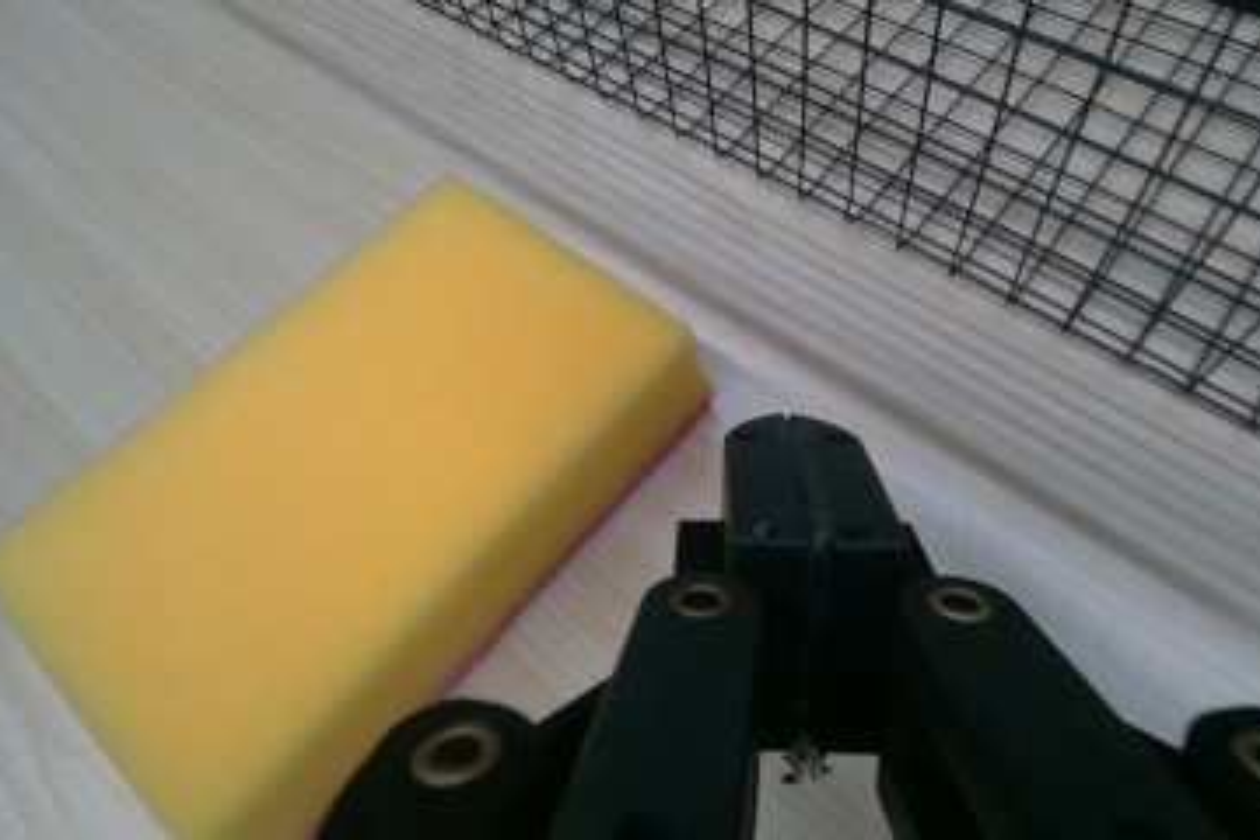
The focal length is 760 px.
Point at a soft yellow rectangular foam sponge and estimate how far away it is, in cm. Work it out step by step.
Pixel: (264, 572)
Endpoints: (94, 730), (633, 295)
Apparent size = √((633 - 94)² + (730 - 295)²) = 693 px
Physical size ≈ 10.7 cm
Distance = focal length · physical size / apparent size = 760 · 10.7 / 693 = 11.7 cm
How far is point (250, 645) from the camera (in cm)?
11.6
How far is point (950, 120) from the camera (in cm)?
18.7
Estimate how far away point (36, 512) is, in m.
0.131
